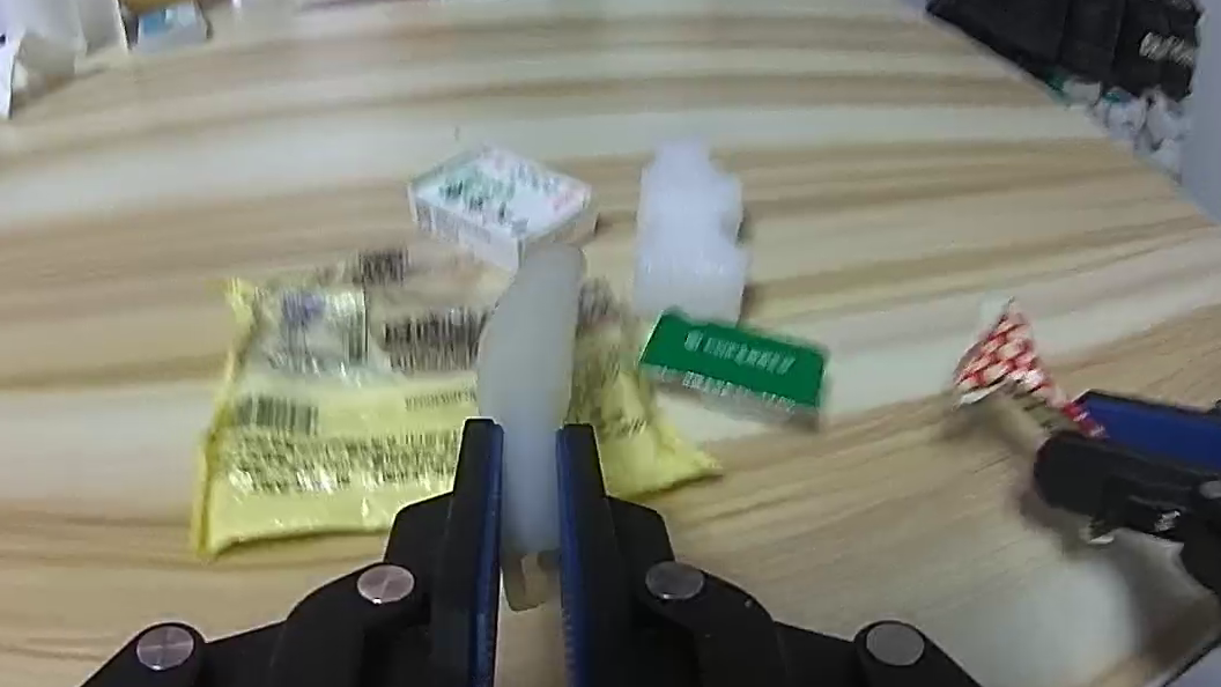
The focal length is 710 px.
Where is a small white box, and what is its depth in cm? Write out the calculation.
Pixel: (502, 206)
Endpoints: (419, 175), (582, 241)
Size in pixels = √((582 − 419)² + (241 − 175)²) = 176 px
True size ≈ 6.4 cm
Distance from the camera = focal length × true size ÷ size in pixels = 710 × 6.4 ÷ 176 = 25.8 cm
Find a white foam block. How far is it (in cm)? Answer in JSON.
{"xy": [690, 223], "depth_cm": 22.2}
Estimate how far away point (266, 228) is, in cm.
26.2
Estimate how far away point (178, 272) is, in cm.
24.1
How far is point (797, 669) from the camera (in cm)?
6.8
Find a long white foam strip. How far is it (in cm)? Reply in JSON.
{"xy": [534, 339], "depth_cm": 14.7}
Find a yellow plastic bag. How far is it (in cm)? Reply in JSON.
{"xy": [320, 408], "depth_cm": 18.4}
